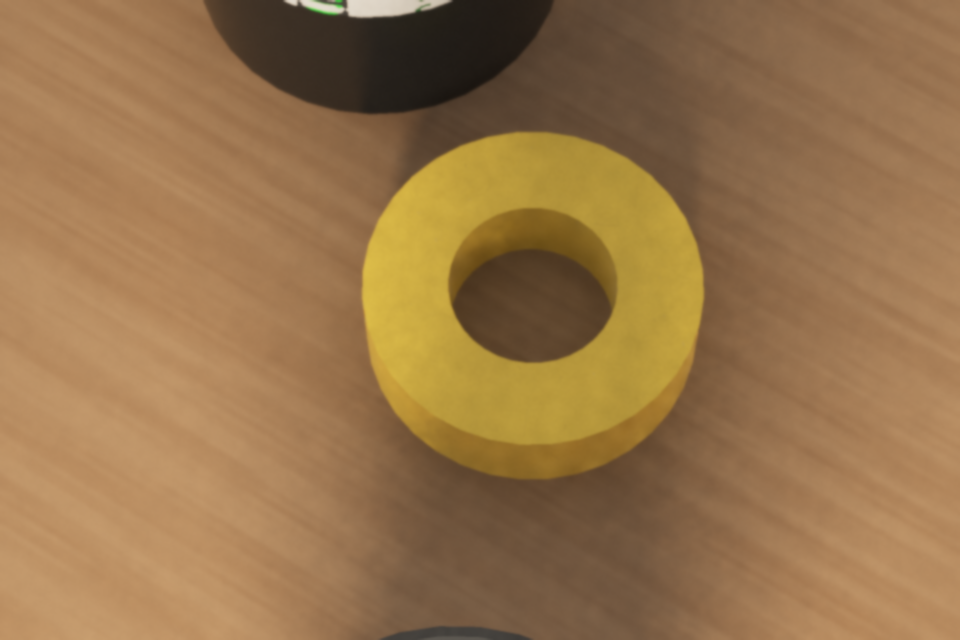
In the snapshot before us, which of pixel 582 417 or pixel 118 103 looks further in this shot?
pixel 118 103

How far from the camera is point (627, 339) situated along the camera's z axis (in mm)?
497

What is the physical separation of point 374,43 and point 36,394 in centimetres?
9.4

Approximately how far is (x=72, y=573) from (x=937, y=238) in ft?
0.59

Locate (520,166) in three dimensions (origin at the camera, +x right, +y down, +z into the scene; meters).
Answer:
(0.008, -0.029, 0.512)

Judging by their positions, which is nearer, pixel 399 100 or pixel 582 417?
pixel 582 417

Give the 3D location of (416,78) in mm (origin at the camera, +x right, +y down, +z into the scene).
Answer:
(-13, -48, 525)

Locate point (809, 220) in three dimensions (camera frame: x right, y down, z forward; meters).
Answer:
(0.065, -0.020, 0.528)

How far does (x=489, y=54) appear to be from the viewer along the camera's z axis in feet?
1.74

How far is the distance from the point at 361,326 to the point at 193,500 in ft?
0.16

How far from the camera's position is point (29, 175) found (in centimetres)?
53.3

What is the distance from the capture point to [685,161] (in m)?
0.53

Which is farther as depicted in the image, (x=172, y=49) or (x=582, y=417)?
(x=172, y=49)

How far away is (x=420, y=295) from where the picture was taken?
0.50 metres

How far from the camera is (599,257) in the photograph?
513 millimetres

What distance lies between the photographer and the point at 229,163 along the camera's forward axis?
533mm

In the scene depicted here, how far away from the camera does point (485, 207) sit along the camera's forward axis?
50.8cm

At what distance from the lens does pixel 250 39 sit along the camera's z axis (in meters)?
0.53

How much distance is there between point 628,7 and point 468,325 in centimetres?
7.8

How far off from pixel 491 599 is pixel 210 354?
0.07 m

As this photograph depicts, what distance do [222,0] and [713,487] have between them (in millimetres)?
135
